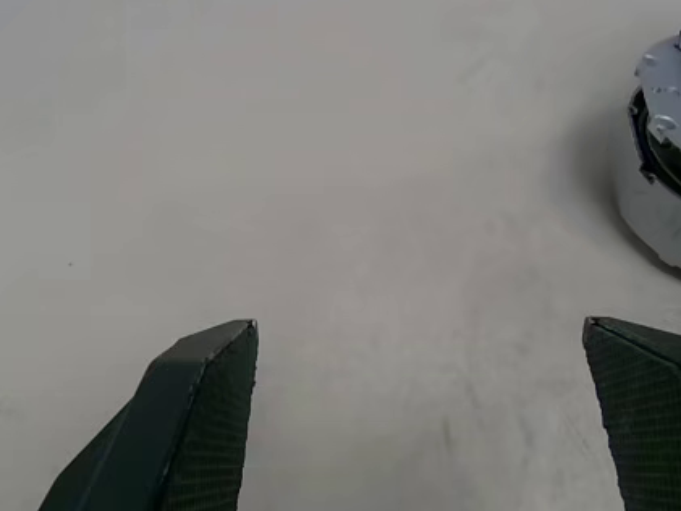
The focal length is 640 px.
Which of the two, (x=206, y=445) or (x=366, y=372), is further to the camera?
(x=366, y=372)

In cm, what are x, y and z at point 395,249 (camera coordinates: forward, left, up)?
(20.5, -1.8, 0.2)

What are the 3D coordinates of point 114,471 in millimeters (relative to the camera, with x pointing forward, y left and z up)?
(63, 23, -22)

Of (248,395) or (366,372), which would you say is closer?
(248,395)

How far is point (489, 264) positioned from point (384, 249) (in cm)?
3.4

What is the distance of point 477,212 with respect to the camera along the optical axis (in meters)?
0.214

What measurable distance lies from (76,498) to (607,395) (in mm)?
75

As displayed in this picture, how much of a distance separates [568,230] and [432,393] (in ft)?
0.252

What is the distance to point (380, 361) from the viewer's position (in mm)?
180

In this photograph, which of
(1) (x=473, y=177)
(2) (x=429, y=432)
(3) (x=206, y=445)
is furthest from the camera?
(1) (x=473, y=177)

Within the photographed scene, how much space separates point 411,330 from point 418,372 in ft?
0.046

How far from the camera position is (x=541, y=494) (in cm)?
15.1

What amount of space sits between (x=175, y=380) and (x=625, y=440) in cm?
6.3

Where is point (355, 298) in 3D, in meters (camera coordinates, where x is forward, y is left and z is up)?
(0.193, -0.004, -0.013)

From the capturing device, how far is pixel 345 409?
170 millimetres

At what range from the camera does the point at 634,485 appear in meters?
0.084

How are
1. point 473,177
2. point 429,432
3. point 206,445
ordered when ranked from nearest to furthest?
point 206,445, point 429,432, point 473,177

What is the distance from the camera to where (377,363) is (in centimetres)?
17.9

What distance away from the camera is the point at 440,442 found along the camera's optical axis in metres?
0.162

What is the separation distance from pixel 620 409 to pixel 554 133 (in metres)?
0.167

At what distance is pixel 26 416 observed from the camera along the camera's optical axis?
0.169m

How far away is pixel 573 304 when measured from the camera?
0.189 meters
